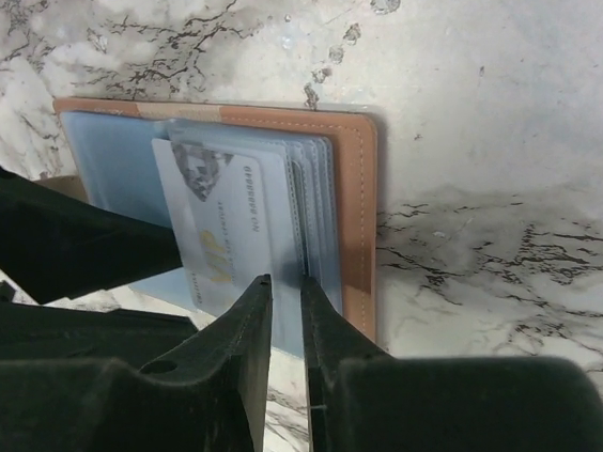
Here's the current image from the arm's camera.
From the lens, the spot at pixel [210, 260] is about 17.4 cm away.
Looking at the spot at pixel [504, 160] and the spot at pixel [134, 317], the one further back is the spot at pixel [134, 317].
From the spot at pixel [299, 67] to the spot at pixel [444, 47] it is 4.3 cm.
Measured from the camera, the spot at pixel [444, 47] is 10.5 cm away.
In this image, the depth of the spot at pixel [299, 67] is roughly 12.9 cm.
